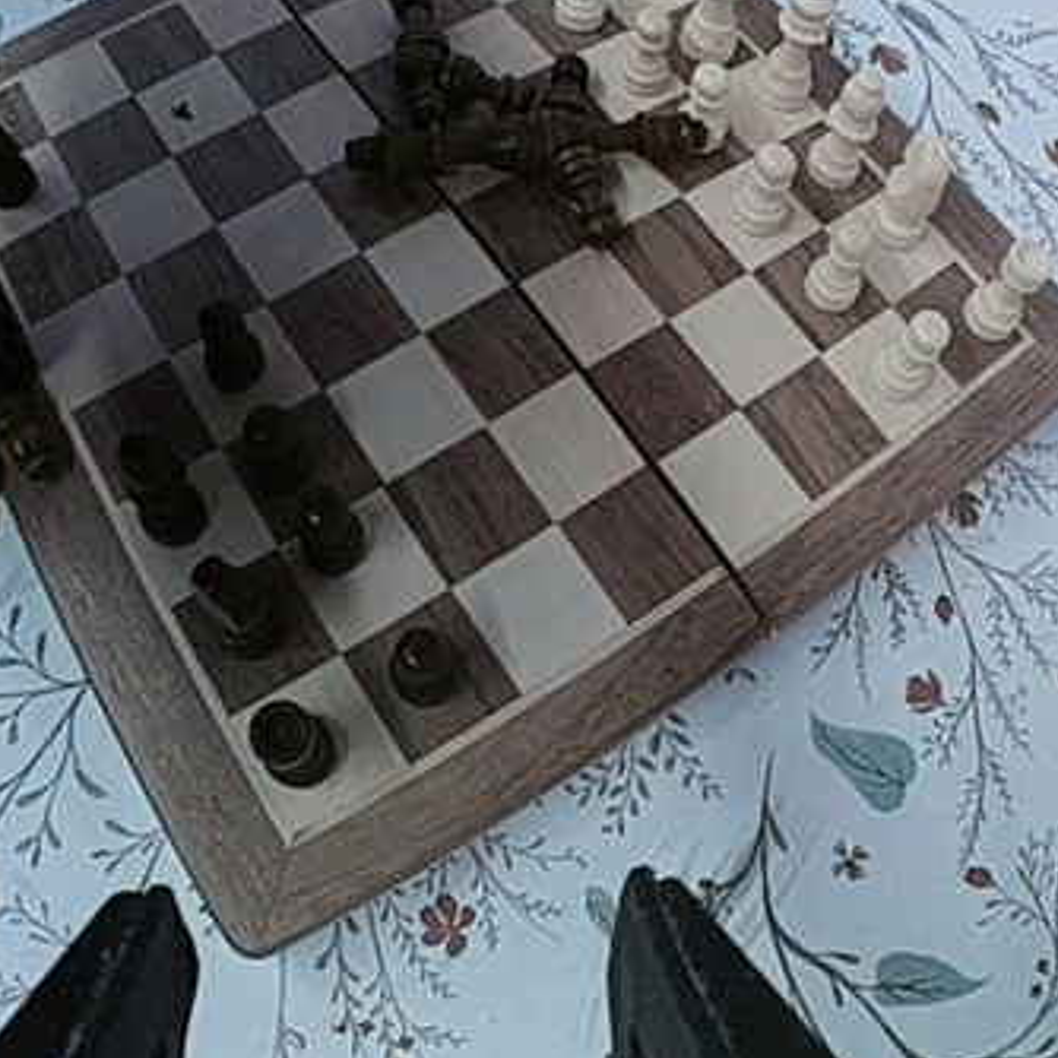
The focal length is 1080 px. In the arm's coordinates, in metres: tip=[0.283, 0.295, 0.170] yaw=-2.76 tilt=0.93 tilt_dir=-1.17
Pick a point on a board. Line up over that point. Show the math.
Board: at (609, 460)
Going straight down, the gripper lands at: (414, 919)
Offset right in the picture ~ 0.051 m
Offset up in the picture ~ 0.108 m
Picture right, in the arm's axes = (cos(yaw), sin(yaw)) = (cos(-2.76), sin(-2.76)) = (-0.928, -0.372)
Picture up, in the arm's axes = (-sin(yaw), cos(yaw)) = (0.372, -0.928)
Move = offset right * picture right + offset up * picture up = 0.051 * (-0.928, -0.372) + 0.108 * (0.372, -0.928) = (-0.007, -0.119) m
New position = tip + move = (0.283, 0.295) + (-0.007, -0.119) = (0.276, 0.176) m
Length of the move = sqrt((-0.007)**2 + (-0.119)**2) = 0.119 m
Lined up already (within 0.02 m)? 0.119 >= 0.02, so no
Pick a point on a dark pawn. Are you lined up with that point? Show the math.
Dark pawn: at (235, 359)
Going straight down, the gripper lands at: (414, 919)
Offset right in the picture ~ -0.041 m
Offset up in the picture ~ 0.135 m
Picture right, in the arm's axes = (cos(yaw), sin(yaw)) = (cos(-2.76), sin(-2.76)) = (-0.928, -0.372)
Picture up, in the arm's axes = (-sin(yaw), cos(yaw)) = (0.372, -0.928)
Move = offset right * picture right + offset up * picture up = -0.041 * (-0.928, -0.372) + 0.135 * (0.372, -0.928) = (0.088, -0.110) m
New position = tip + move = (0.283, 0.295) + (0.088, -0.110) = (0.371, 0.185) m
Length of the move = sqrt(0.088**2 + (-0.110)**2) = 0.141 m
Lined up (within 0.02 m)? 0.141 >= 0.02, so no
